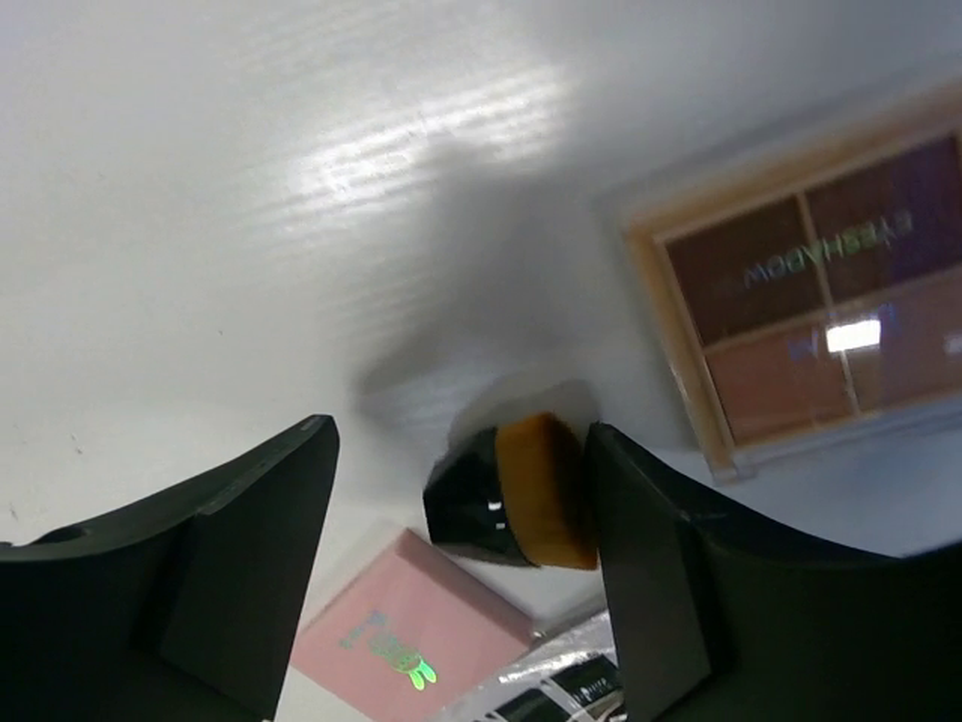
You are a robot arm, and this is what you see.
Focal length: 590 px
Say whether the brown compact is left of the gripper. Reply YES or NO.
NO.
